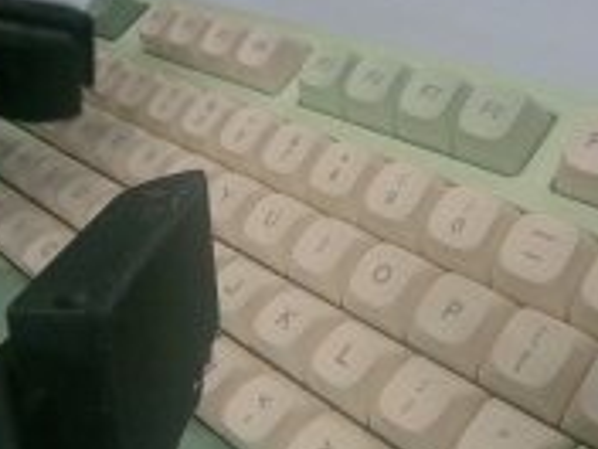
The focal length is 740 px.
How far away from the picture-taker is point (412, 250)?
164 millimetres

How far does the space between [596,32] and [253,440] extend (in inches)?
6.49

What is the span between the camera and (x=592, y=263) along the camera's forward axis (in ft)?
0.451

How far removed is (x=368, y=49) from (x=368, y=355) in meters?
0.096

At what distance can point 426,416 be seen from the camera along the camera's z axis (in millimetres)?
135

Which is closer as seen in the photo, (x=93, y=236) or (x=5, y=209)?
(x=93, y=236)

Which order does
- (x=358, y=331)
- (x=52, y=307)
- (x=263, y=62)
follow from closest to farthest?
(x=52, y=307) < (x=358, y=331) < (x=263, y=62)

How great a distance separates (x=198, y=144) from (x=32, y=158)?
65mm

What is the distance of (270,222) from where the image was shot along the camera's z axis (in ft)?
0.605

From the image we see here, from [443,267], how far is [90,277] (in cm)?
9.5

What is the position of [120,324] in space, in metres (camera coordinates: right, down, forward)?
(-0.017, 0.010, 0.074)

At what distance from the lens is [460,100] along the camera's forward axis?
174mm

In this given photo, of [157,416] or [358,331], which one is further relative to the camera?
[358,331]

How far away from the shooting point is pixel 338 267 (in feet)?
0.546

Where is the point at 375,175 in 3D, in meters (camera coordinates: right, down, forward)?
(0.019, -0.012, 0.177)

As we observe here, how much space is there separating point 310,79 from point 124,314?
0.141 meters

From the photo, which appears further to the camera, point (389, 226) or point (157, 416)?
point (389, 226)

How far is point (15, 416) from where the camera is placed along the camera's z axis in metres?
0.068

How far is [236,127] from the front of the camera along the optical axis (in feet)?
0.687

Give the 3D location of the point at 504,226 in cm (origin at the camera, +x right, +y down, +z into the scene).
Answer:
(4.3, 0.0, 15.0)

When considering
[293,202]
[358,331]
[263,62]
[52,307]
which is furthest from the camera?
[263,62]

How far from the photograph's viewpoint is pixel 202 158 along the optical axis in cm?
21.2

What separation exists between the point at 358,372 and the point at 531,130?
67mm
